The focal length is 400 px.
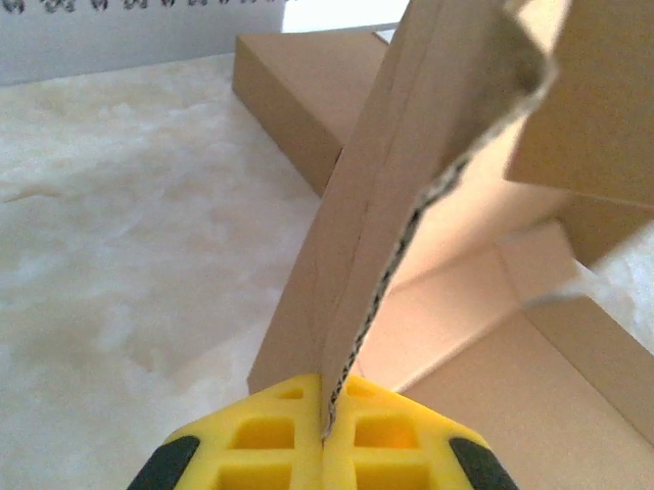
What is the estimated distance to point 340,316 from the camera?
7.8 centimetres

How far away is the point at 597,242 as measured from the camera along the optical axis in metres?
0.284

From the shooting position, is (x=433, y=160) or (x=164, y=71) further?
(x=164, y=71)

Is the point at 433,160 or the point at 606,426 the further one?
the point at 606,426

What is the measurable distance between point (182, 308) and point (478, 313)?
6.91 inches

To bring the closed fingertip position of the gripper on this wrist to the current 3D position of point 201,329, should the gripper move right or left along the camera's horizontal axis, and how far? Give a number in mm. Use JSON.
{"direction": "left", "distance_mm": 63}

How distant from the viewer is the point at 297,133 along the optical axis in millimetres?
296

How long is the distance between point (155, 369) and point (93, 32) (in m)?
0.299

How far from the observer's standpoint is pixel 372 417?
2.80 inches

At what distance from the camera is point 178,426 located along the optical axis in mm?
177

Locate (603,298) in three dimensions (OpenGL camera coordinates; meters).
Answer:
(0.219, -0.039, -0.307)

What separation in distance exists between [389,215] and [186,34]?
407 millimetres

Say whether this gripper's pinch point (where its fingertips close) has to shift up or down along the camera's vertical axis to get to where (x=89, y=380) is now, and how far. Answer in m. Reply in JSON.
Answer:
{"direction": "down", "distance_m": 0.025}

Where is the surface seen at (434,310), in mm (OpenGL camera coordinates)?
(67, -37, -237)

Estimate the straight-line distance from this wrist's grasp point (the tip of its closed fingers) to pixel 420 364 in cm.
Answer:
13.5

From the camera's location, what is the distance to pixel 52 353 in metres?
0.183

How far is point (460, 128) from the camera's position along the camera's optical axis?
51 millimetres

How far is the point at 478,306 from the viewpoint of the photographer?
251 millimetres

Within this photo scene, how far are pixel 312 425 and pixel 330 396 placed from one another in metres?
0.011

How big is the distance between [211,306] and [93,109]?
0.627 ft

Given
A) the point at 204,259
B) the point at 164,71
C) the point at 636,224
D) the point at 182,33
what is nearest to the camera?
the point at 204,259

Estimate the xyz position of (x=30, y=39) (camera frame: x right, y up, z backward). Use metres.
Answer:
(-0.223, 0.161, -0.306)

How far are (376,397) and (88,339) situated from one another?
0.167m

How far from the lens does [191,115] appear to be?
0.322 metres

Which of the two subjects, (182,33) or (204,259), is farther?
(182,33)

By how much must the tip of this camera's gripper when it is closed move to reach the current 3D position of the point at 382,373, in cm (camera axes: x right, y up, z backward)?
(3.1, -2.9, -10.9)

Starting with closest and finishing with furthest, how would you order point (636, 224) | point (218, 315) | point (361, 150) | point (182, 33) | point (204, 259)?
point (361, 150) < point (218, 315) < point (204, 259) < point (636, 224) < point (182, 33)
